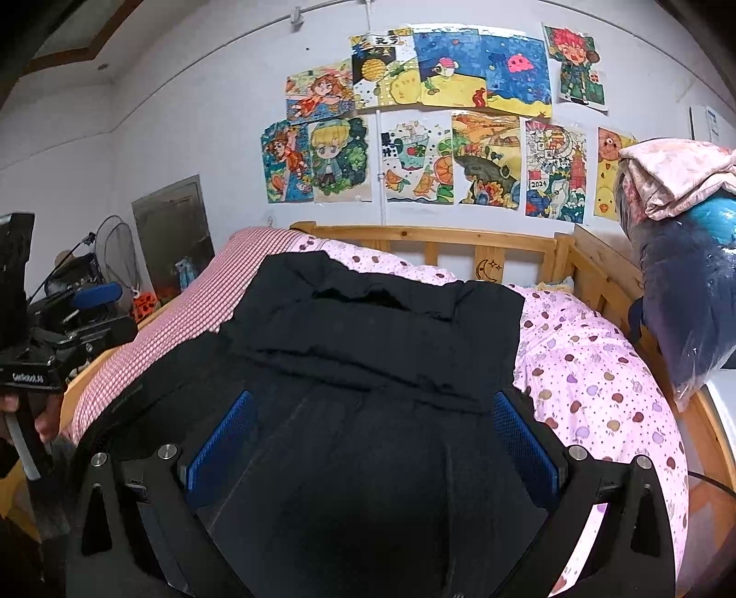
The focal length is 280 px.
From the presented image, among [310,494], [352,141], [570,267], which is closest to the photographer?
[310,494]

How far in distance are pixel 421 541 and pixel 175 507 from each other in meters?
0.203

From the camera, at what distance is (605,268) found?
593mm

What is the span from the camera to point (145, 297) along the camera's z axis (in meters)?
1.839

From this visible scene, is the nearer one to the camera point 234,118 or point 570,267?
point 570,267

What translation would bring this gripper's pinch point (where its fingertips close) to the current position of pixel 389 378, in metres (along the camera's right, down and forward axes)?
(0.023, 0.047, 0.210)

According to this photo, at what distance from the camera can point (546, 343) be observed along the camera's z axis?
41.2 centimetres

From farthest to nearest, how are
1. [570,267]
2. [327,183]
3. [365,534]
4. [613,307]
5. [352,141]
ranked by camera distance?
[327,183] > [352,141] > [570,267] > [613,307] > [365,534]

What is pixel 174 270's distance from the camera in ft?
5.445

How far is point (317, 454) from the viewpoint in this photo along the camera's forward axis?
9.36 inches

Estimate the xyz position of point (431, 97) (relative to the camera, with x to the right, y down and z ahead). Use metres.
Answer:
(0.219, -0.760, 0.787)

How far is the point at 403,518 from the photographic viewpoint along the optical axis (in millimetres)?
184

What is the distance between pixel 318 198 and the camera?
112.0 centimetres

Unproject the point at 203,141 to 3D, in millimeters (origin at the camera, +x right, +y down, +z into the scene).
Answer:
(-885, -891, 1114)

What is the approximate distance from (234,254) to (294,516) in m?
0.583

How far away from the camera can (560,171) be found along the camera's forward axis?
0.777 m

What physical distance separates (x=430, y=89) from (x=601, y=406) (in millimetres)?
1050

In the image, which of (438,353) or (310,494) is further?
(438,353)

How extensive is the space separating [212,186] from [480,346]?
4.897ft

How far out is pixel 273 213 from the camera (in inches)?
47.87

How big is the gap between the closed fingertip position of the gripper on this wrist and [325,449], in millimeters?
157

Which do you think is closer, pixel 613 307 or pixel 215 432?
pixel 215 432

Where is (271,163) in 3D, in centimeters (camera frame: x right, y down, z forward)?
(-43.9, -65.5, 109.1)

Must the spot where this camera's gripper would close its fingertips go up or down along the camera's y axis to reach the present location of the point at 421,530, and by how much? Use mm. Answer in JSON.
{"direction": "down", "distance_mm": 142}

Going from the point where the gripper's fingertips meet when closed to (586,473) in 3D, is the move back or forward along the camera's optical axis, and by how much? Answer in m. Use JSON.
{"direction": "back", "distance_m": 0.076}

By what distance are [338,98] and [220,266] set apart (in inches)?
31.93

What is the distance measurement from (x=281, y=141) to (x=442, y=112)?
67.5 centimetres
